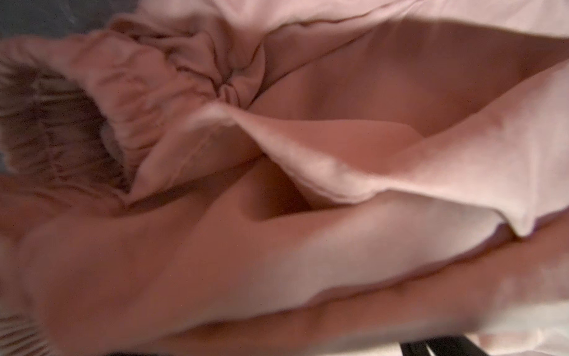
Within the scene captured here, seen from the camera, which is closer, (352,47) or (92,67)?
(92,67)

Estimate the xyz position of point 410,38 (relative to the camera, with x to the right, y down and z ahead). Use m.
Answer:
(0.060, -0.062, 0.098)

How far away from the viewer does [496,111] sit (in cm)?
6.8

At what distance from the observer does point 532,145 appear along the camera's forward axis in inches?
2.45

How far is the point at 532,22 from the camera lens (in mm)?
98

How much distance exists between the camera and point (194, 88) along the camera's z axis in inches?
3.49

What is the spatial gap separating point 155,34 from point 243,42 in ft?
0.12

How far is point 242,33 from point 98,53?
5.5 cm

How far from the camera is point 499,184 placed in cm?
6.3

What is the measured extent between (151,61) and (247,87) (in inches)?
1.51

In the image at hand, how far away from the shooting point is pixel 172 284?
0.06 m

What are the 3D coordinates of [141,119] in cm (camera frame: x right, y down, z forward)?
(-5.7, -2.2, 8.3)

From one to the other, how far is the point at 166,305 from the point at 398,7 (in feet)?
0.46

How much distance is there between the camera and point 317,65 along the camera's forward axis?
0.10 meters

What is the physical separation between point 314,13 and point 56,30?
0.320ft

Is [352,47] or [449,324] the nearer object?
[449,324]

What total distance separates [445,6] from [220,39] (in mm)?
102

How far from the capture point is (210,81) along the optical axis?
0.09m

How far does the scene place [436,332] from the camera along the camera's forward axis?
0.06 meters

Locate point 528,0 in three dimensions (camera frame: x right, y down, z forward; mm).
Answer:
(110, -75, 92)
